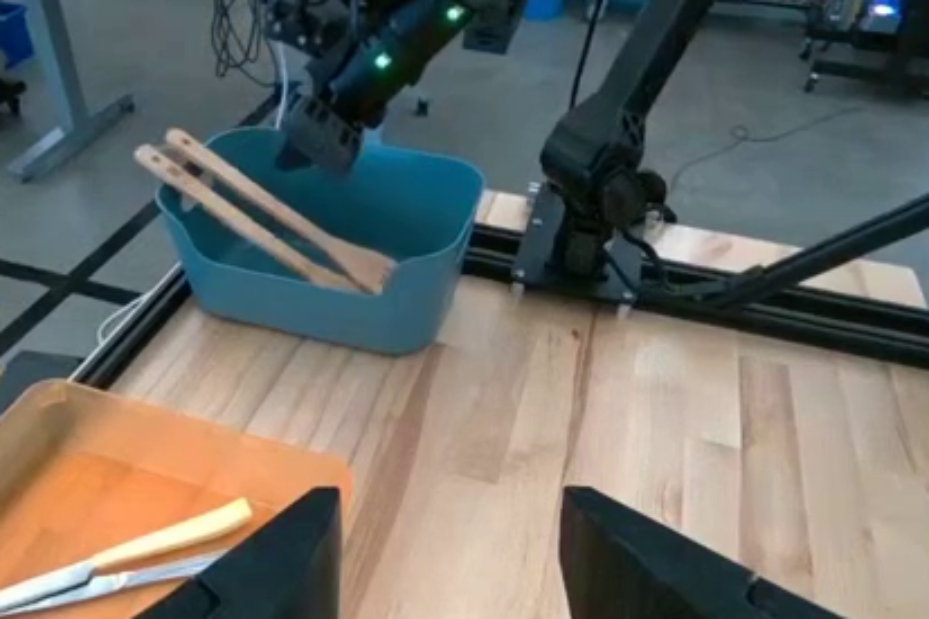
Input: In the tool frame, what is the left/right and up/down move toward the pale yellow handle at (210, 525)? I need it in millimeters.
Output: 136 mm to the left, 202 mm down
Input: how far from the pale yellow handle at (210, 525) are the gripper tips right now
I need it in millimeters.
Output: 427 mm
